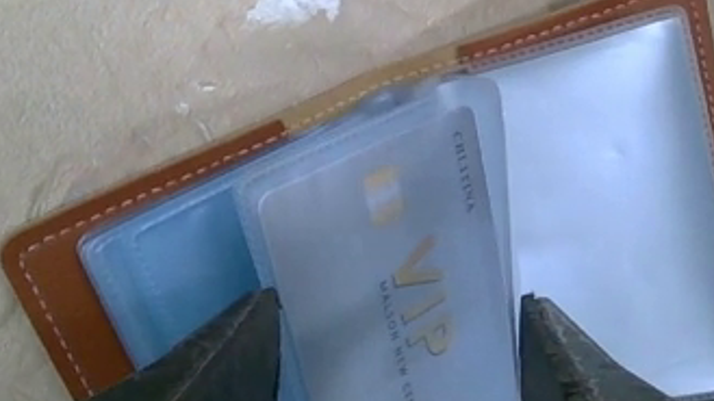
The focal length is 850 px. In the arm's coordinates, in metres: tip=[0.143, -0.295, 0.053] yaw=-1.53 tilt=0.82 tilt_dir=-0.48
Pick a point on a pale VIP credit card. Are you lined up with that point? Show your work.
Pale VIP credit card: at (387, 341)
Spot straight below the gripper: (361, 288)
Error right in the image ≈ 0.006 m
Error up in the image ≈ -0.012 m
Image right, in the arm's axes = (cos(yaw), sin(yaw)) = (cos(-1.53), sin(-1.53)) = (0.041, -0.999)
Image up, in the arm's axes = (-sin(yaw), cos(yaw)) = (0.999, 0.041)
Move = error right × image right + error up × image up = 0.006 × (0.041, -0.999) + (-0.012) × (0.999, 0.041) = (-0.012, -0.006) m
New position = tip + move = (0.143, -0.295) + (-0.012, -0.006) = (0.131, -0.301) m
Distance to move = √((-0.012)² + (-0.006)²) = 0.013 m
Lined up (within 0.02 m)? 0.013 < 0.02, so yes
